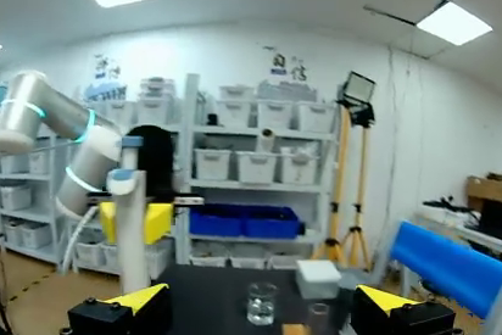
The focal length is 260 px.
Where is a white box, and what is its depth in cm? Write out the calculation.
Location: (213, 162)
Opposite edges: (196, 164), (228, 164)
Apparent size = 228 - 196 = 32 px
Physical size ~ 24.7 cm
Distance = focal length * physical size / apparent size = 260 * 24.7 / 32 = 200.7 cm
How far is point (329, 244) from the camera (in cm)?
191.3
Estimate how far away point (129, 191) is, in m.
0.152
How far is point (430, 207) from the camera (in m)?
2.074
